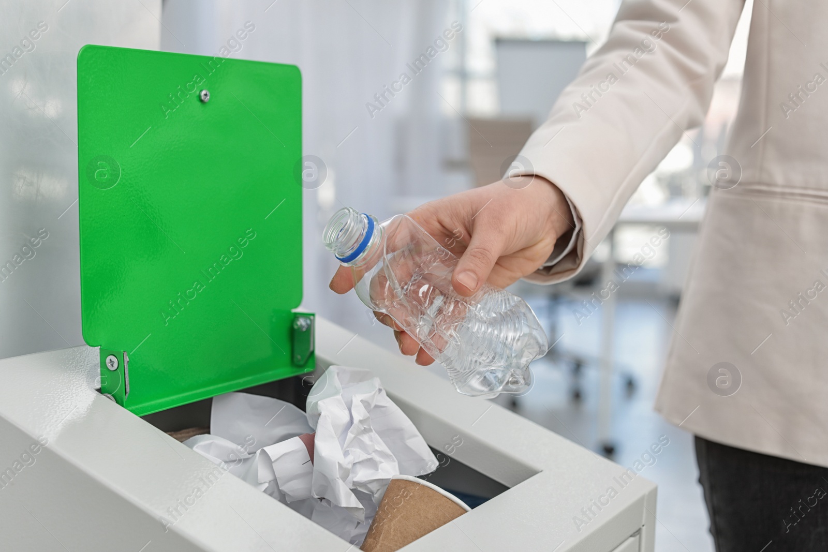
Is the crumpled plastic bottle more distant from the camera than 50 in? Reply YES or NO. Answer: NO
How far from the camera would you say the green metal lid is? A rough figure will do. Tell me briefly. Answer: That's 28 in.
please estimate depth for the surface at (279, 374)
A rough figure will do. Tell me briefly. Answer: It's about 30 in away.
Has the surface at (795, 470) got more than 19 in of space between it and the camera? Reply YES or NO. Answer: YES
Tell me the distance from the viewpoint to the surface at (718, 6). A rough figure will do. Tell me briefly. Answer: Estimated at 28 in.
